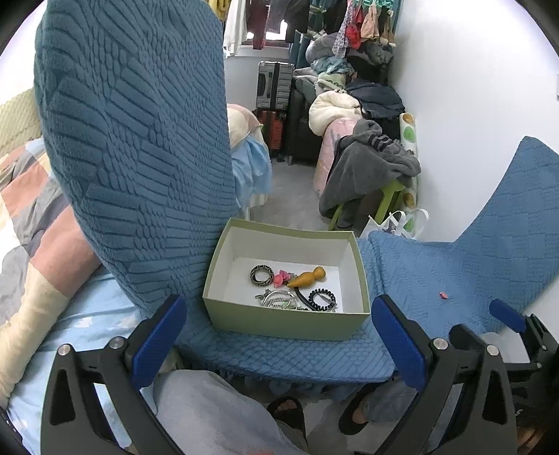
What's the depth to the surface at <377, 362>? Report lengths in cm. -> 31.3 centimeters
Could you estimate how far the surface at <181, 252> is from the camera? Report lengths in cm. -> 25.8 centimeters
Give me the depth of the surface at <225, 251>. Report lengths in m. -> 0.399 meters
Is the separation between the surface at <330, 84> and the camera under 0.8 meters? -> no
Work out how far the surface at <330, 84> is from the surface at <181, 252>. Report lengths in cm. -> 151.7 centimeters
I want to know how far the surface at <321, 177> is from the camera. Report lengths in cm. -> 136.5 centimeters
